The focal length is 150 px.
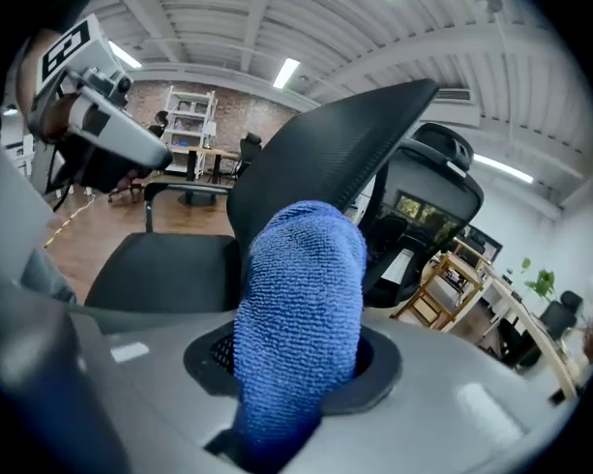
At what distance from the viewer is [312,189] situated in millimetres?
161

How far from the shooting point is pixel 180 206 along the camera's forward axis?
1593 millimetres

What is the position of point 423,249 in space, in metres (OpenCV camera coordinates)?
(0.526, 0.052, 0.500)

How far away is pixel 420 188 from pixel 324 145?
0.516 meters

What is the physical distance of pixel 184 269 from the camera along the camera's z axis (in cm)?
39.5

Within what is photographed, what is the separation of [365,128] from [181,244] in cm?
61.1

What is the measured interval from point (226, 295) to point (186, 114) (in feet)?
12.678

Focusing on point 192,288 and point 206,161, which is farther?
point 206,161

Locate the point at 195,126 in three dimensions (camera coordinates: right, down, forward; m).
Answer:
(-2.225, -2.462, 2.361)

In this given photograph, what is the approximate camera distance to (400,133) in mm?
102

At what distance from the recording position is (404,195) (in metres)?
0.486

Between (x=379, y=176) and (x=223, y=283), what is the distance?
2.142 ft

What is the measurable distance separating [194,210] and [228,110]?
3025mm

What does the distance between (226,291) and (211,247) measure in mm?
199

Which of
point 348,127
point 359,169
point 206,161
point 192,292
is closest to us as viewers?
point 359,169

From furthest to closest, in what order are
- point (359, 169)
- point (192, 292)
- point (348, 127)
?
point (192, 292), point (348, 127), point (359, 169)

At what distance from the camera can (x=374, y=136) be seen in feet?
0.388

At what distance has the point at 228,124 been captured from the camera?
292.0cm

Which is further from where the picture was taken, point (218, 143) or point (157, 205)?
point (218, 143)

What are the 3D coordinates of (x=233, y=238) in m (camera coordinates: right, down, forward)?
(-0.265, 0.007, 0.587)

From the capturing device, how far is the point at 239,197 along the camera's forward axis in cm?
40.1

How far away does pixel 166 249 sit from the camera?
0.405 m

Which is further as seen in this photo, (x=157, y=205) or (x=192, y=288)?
(x=157, y=205)
